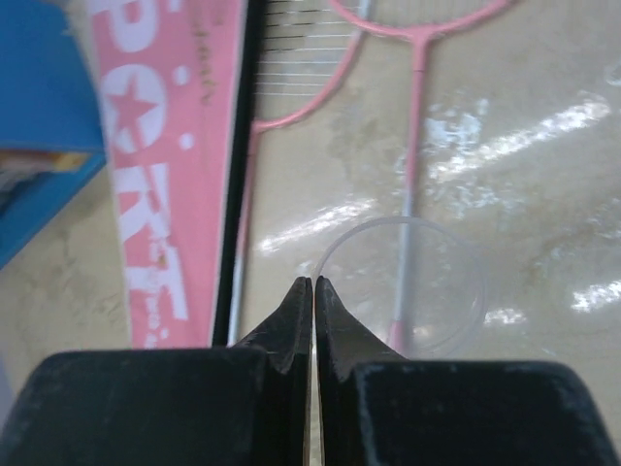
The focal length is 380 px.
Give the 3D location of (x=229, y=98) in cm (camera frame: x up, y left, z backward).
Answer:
(12.2, 7.7, -33.1)

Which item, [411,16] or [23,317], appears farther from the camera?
[23,317]

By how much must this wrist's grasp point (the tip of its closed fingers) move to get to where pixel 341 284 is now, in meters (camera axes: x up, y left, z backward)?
(-0.022, -0.021, -0.184)

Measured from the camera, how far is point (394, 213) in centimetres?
30.1

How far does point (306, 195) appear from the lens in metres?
0.34

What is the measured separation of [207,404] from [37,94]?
0.49m

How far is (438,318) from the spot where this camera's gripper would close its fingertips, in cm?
18.0

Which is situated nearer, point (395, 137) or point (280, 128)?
point (395, 137)

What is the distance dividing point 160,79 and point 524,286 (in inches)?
14.77

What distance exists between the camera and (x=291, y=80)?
324 mm

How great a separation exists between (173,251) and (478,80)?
32.7 centimetres

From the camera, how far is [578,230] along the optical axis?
24.2 cm

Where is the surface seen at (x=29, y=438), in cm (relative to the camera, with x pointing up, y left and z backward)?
(-1.6, 2.3, -2.9)

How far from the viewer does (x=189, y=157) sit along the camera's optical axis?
0.37 meters

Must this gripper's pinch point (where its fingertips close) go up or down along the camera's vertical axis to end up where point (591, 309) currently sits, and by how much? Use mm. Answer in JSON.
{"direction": "down", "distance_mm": 28}

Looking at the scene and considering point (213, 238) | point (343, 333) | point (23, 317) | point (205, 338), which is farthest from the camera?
point (23, 317)

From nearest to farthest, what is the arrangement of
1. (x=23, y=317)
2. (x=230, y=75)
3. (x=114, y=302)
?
(x=230, y=75)
(x=114, y=302)
(x=23, y=317)

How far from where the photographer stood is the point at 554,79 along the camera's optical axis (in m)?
0.24

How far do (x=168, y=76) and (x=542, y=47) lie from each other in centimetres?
32.2

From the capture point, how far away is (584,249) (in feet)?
0.80

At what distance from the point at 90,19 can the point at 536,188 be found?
468 millimetres

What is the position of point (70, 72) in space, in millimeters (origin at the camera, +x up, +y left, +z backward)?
(195, 290, -442)

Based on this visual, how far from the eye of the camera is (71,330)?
1.881ft

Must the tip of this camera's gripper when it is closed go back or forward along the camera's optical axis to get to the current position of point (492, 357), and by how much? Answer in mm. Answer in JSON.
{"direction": "back", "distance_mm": 116}

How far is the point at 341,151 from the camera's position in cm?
31.6

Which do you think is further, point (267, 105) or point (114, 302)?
point (114, 302)

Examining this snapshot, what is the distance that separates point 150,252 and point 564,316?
1.304ft
